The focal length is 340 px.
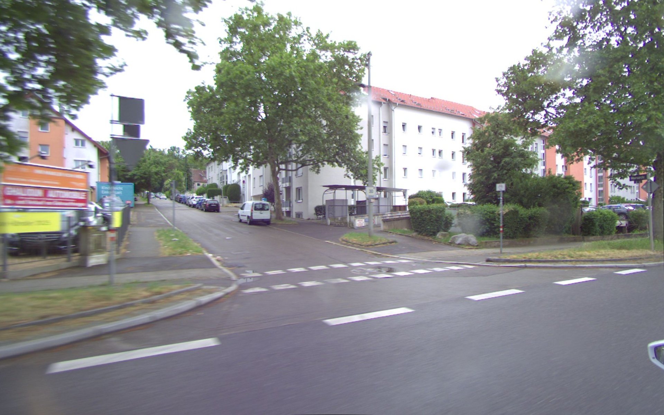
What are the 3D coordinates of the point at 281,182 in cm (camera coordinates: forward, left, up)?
(3943, 612, 311)

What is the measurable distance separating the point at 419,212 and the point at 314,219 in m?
13.2

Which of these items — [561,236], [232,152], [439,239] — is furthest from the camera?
[232,152]

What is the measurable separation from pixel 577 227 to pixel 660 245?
13534 mm

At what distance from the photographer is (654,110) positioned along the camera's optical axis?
40.8 ft

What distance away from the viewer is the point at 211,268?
9839 mm

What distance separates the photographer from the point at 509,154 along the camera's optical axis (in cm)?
2495

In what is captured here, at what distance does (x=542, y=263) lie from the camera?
10392 mm

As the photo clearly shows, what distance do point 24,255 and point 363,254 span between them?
11.0 meters

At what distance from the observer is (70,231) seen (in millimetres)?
9970

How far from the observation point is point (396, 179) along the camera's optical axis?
41355 millimetres

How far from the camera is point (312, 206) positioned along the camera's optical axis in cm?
3480

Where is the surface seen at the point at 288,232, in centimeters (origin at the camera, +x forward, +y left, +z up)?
(2093, 284, -132)

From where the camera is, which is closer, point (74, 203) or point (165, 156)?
point (74, 203)

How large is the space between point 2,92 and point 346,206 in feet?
79.3

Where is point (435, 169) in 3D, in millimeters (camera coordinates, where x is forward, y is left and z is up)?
(44718, -13302, 5057)

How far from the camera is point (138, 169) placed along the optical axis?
4870 cm

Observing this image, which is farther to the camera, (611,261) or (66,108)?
(611,261)

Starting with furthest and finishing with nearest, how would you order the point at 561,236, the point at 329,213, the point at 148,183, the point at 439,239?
the point at 148,183 > the point at 329,213 > the point at 561,236 > the point at 439,239

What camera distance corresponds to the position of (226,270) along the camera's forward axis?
9662 mm

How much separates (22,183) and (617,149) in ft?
74.3

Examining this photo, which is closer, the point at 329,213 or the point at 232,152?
the point at 232,152

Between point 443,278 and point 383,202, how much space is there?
76.8 feet
